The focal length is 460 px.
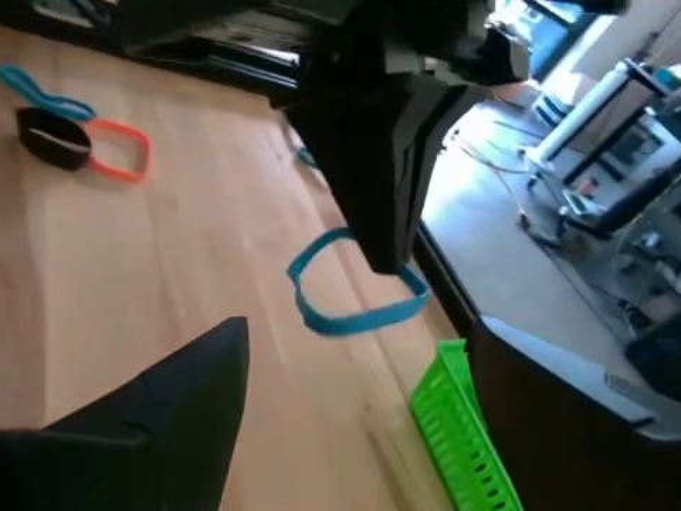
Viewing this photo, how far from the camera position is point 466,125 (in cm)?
373.6

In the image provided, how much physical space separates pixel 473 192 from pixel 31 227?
112.31 inches

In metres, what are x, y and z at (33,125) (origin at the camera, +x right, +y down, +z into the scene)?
(-0.210, -0.089, 0.303)

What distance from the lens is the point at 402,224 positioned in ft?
0.580

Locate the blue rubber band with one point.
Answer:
(353,301)

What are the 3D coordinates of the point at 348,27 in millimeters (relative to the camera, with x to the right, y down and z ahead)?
(2, -67, 136)

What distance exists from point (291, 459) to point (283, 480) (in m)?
0.013

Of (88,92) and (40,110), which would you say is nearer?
(40,110)

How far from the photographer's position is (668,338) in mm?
2368

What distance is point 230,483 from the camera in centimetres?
23.4

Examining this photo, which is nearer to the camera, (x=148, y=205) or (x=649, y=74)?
(x=148, y=205)

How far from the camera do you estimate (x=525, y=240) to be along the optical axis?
2.810 meters

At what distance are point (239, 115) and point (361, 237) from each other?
1.141ft

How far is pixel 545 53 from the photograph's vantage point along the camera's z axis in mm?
4717

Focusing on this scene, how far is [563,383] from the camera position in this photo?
7.1 cm

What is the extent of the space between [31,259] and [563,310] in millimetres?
2594

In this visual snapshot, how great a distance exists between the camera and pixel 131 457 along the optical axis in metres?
0.050
